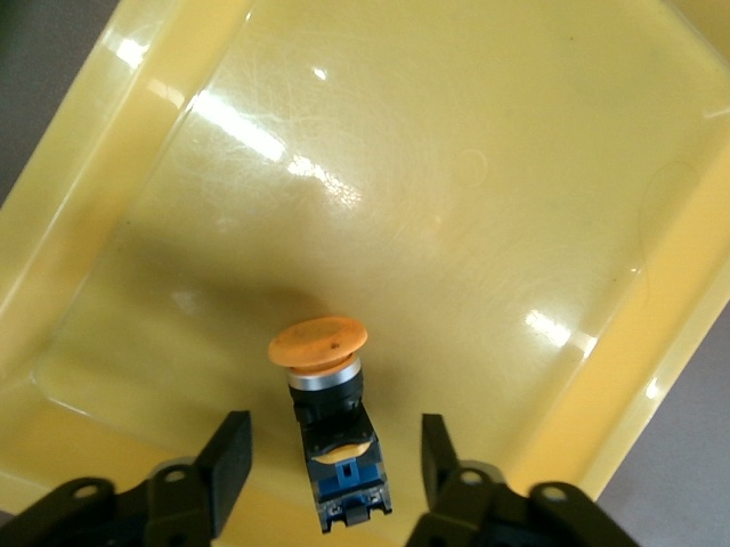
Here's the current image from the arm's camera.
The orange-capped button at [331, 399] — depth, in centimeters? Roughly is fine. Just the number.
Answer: 17
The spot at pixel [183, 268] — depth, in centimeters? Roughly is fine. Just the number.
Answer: 18
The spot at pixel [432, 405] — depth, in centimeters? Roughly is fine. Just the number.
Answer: 21
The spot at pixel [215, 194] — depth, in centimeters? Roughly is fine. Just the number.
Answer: 17
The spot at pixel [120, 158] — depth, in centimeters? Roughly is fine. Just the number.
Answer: 15
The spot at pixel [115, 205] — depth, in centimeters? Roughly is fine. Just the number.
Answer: 16
